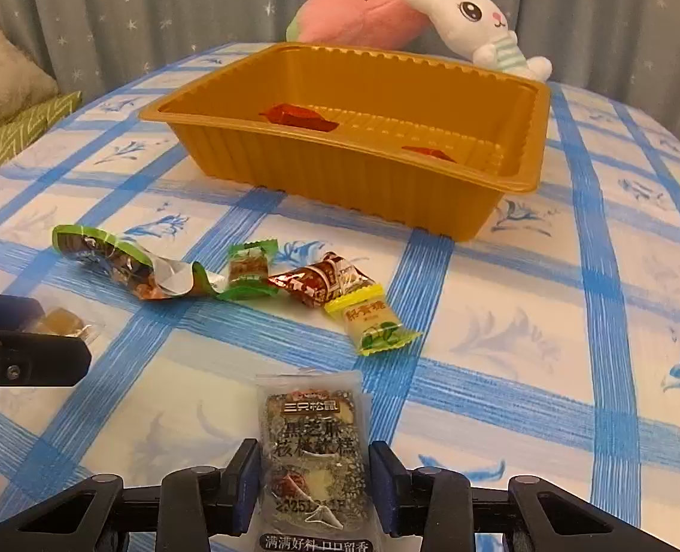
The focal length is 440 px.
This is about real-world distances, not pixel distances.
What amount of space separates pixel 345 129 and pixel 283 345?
0.832 ft

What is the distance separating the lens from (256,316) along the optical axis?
0.222 meters

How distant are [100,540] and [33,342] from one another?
0.277 feet

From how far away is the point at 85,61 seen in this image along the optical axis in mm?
938

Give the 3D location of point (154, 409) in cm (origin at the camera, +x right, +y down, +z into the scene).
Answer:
(-8.1, 5.7, 17.7)

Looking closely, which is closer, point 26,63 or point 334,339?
point 334,339

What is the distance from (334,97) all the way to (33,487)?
406 mm

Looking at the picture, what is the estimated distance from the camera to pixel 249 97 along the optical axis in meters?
0.382

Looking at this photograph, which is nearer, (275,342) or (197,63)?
(275,342)

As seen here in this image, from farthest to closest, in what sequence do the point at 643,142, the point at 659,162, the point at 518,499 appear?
the point at 643,142 → the point at 659,162 → the point at 518,499

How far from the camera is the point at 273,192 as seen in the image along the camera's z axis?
1.036 feet

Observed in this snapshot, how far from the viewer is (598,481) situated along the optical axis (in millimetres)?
151

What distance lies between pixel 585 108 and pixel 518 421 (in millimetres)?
546

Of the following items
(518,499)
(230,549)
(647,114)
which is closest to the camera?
(518,499)

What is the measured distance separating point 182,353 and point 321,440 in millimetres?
101

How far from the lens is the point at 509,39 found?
0.461 metres

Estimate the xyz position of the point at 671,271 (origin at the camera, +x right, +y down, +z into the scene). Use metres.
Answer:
(0.244, -0.014, 0.264)

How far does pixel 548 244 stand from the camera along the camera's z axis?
277mm

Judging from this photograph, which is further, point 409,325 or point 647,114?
point 647,114

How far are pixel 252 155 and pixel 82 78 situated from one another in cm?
102.5

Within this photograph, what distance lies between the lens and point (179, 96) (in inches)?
12.33

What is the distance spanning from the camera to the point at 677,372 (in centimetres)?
19.6

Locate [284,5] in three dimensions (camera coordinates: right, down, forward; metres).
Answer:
(-0.096, -0.527, 0.744)
